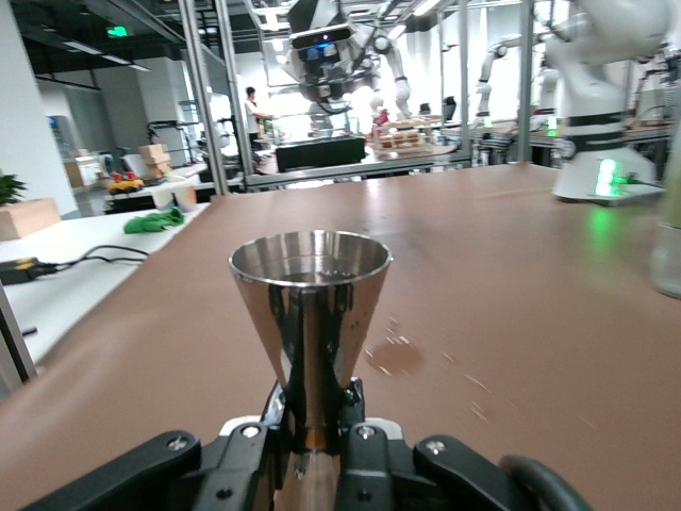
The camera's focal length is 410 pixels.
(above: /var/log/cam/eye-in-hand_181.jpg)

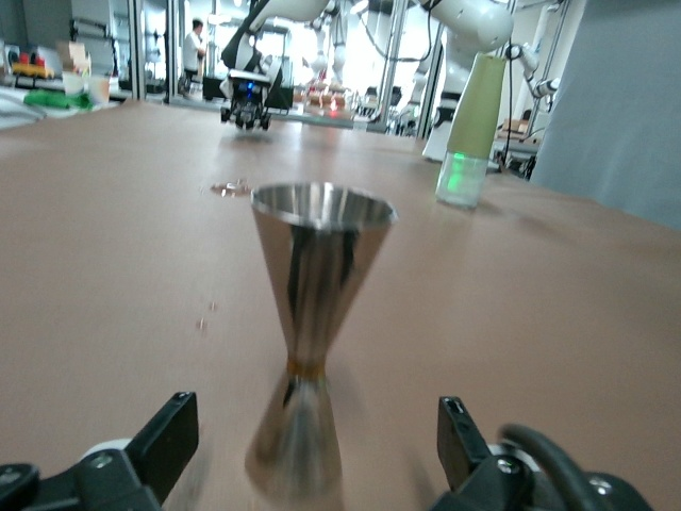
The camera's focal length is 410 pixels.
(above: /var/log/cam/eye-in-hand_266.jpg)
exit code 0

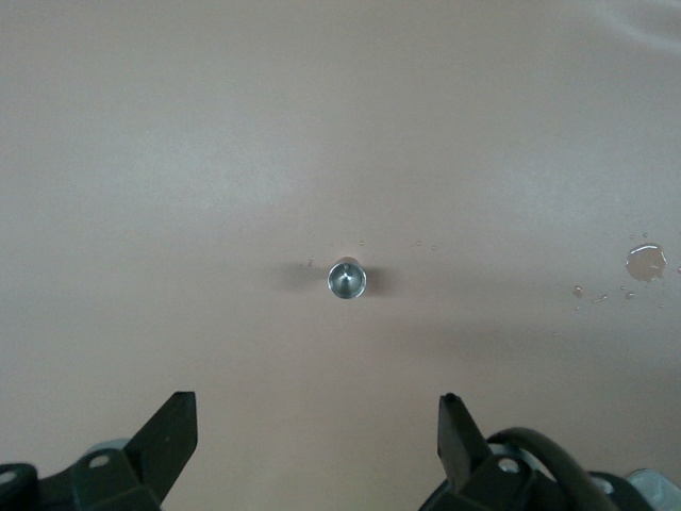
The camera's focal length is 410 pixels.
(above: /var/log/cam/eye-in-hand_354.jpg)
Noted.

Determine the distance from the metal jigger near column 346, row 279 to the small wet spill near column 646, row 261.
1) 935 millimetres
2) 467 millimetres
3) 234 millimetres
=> 2
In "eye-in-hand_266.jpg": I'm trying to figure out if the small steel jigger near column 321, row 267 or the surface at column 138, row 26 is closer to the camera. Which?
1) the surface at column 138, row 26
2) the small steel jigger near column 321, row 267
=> 2
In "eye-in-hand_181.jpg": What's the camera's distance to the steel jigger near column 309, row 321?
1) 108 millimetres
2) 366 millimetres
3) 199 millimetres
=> 1
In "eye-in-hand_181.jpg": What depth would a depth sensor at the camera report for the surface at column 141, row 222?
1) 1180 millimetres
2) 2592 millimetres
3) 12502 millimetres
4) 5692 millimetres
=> 1
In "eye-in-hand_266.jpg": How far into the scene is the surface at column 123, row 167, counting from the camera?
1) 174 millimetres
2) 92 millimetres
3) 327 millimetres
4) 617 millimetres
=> 4
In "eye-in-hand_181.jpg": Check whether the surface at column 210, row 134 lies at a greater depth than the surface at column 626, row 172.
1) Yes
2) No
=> 1
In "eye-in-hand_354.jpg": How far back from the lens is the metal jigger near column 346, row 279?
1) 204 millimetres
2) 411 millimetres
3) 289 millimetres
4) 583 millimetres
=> 4
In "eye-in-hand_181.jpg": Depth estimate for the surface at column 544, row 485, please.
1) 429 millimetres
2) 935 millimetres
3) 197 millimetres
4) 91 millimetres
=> 4
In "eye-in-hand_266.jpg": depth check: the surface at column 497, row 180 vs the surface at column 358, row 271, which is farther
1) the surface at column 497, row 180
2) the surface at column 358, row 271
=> 1
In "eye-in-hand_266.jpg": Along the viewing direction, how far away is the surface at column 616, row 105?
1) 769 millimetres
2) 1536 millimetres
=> 2
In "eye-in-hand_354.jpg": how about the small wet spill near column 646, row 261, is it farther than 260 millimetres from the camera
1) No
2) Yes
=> 2
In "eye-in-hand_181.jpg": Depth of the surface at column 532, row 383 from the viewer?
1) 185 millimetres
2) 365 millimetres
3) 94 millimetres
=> 2
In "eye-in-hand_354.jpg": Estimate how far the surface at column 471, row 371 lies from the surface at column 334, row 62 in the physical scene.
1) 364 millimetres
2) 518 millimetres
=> 2
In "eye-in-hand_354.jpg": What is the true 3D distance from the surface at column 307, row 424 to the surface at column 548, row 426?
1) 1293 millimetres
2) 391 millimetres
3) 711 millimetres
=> 2
